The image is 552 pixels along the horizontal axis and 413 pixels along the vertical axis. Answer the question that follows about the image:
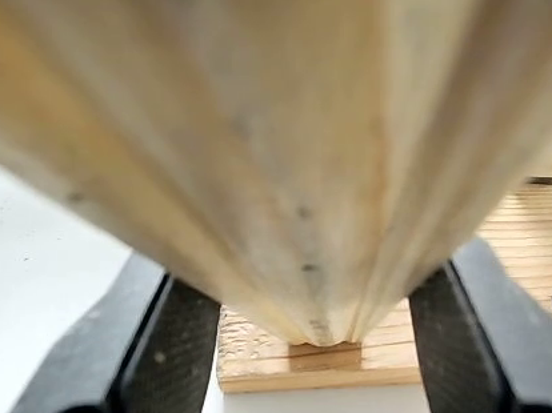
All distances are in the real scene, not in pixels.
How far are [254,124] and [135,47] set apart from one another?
1.2 cm

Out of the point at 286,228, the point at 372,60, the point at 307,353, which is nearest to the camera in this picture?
the point at 372,60

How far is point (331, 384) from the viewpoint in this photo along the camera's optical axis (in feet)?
0.60

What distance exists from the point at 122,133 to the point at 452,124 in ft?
0.11

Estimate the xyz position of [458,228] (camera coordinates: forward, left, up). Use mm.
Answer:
(59, -28, -3)

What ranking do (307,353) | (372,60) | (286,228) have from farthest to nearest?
(307,353), (286,228), (372,60)

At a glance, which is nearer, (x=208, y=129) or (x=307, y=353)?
(x=208, y=129)

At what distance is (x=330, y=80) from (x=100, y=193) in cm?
2.9

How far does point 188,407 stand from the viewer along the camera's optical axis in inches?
3.03

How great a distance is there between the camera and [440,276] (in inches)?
2.74

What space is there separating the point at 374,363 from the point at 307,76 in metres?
0.17

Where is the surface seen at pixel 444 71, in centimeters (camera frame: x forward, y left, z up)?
(3.5, -1.5, 1.2)

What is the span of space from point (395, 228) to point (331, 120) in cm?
2.3

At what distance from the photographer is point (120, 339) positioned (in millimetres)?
64

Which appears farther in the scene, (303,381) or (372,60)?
(303,381)

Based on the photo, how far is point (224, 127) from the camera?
0.134 feet

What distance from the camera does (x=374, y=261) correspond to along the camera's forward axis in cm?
6.4

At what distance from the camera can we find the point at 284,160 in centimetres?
4.4

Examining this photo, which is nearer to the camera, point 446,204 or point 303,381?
point 446,204

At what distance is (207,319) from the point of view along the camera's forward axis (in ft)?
0.28

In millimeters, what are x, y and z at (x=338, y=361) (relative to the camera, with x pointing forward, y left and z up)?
(177, -27, -68)

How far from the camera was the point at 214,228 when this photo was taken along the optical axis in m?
0.06
